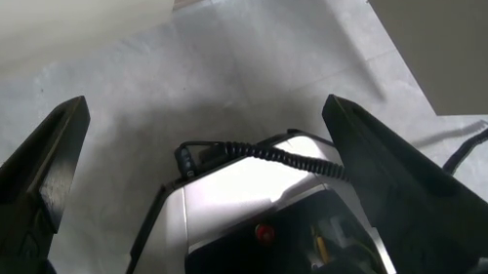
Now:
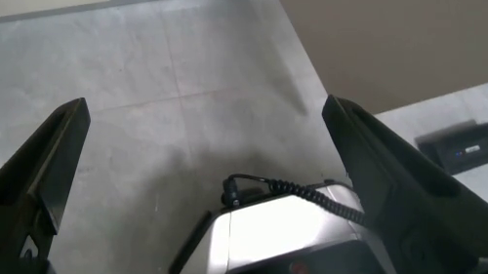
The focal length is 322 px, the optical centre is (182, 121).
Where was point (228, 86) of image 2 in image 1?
[301, 84]
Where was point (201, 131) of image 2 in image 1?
hidden
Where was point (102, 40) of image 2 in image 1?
[157, 57]
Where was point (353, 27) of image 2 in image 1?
[480, 25]
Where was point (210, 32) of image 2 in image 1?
[272, 24]
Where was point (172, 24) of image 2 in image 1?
[229, 23]
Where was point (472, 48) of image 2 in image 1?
out of view
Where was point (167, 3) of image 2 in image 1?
out of view
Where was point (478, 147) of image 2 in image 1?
out of view
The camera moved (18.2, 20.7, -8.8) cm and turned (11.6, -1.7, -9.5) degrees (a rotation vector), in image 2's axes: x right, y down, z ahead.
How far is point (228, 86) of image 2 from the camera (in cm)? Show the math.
Match in image 1: (301, 84)
Lens distortion: small
Without the rotation = (301, 84) rotated by (-11.6, 1.7, 9.5) degrees = (312, 170)
Parallax in x = 312 - 228 = 84 px
Pixels from centre = 312 - 182 = 130 px
Depth = (focal length * move right - pixels from centre * move ahead) / parallax = (322 * 18.2 - 130 * (-8.8)) / 84 = (5860.4 - (-1144)) / 84 = 7004.4 / 84 = 83.4 cm
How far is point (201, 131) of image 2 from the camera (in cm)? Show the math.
Match in image 1: hidden, so can't triangulate
Depth ≈ 81.0 cm
